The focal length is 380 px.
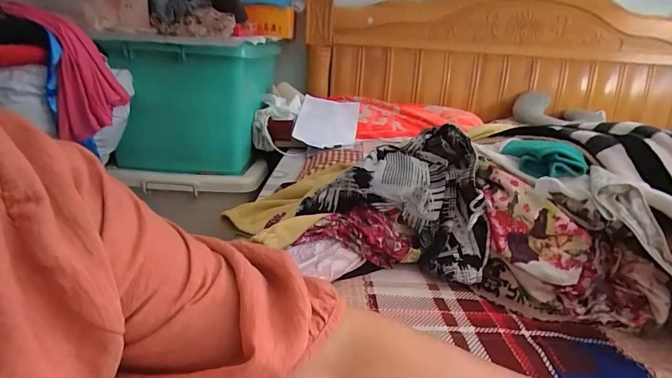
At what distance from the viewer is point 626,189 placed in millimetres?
504

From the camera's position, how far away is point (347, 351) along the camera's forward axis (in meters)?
0.26

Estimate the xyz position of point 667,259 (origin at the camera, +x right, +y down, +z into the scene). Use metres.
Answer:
(0.412, 0.087, 0.475)

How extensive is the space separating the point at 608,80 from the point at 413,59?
1.03 meters

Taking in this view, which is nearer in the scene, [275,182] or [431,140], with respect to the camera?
[431,140]

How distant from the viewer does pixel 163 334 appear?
20.4 cm

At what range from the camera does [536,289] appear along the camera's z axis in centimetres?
55.3

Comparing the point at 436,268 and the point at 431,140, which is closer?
the point at 436,268

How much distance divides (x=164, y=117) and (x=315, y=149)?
19.57 inches

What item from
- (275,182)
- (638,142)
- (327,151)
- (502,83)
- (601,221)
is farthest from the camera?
(502,83)

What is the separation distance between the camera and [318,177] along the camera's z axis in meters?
0.86

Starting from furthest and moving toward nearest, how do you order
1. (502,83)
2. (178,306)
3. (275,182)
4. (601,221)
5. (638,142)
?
(502,83) > (275,182) > (638,142) > (601,221) > (178,306)

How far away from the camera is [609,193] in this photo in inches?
19.97

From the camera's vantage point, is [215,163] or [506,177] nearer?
[506,177]

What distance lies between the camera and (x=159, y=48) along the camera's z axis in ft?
3.60

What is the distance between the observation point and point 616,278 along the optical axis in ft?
1.74

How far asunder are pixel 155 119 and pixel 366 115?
30.02 inches

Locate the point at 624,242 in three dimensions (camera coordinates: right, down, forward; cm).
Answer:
(40.3, 7.4, 53.6)

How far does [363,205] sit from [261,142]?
734 millimetres

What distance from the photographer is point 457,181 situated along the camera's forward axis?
636 millimetres

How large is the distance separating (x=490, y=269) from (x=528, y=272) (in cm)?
5.4

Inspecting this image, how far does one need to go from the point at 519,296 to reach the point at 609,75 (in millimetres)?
2031

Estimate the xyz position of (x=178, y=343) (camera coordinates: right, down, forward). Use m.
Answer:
(-0.085, 0.084, 0.208)
